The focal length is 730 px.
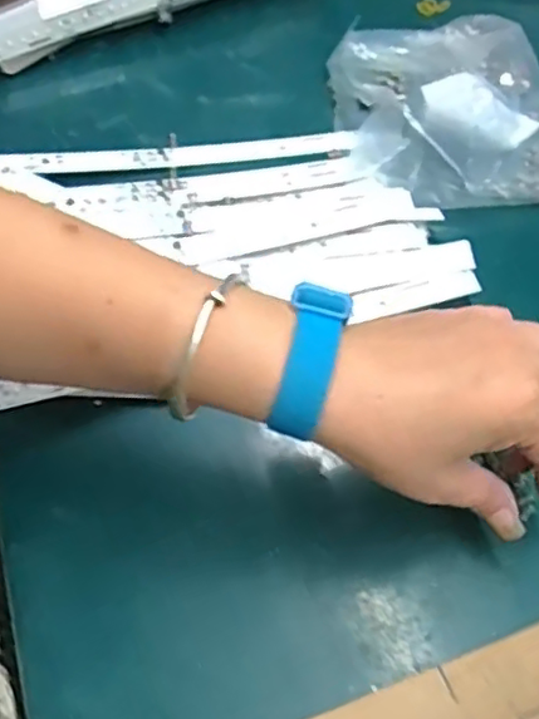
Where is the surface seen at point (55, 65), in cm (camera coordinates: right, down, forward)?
(-16.5, -22.7, 57.4)

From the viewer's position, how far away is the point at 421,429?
28.1 centimetres

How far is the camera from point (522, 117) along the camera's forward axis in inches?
20.78

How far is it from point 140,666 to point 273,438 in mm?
131

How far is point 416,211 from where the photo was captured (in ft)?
1.520

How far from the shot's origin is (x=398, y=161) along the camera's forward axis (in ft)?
1.599

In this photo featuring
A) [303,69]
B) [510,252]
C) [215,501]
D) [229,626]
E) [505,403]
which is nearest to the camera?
[505,403]

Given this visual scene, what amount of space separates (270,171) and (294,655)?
315mm

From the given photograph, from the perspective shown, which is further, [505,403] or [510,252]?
[510,252]

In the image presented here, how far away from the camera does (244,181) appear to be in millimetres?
487

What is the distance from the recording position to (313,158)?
511mm

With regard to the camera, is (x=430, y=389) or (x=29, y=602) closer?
(x=430, y=389)

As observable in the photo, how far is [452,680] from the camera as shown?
312 mm

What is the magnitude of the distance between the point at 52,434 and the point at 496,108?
37.3 centimetres

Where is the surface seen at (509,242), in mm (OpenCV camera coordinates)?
(161, -78, 490)

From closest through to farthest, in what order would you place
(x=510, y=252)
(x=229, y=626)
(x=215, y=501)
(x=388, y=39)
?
(x=229, y=626) → (x=215, y=501) → (x=510, y=252) → (x=388, y=39)

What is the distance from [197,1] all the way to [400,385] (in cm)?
45.7

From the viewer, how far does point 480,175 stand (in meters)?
0.494

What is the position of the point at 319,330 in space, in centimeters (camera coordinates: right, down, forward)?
(2.0, -1.1, 29.1)

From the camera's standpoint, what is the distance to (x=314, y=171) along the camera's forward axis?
496mm

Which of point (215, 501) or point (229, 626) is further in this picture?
point (215, 501)

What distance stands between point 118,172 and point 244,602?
0.299 m

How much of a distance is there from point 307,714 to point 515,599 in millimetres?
112
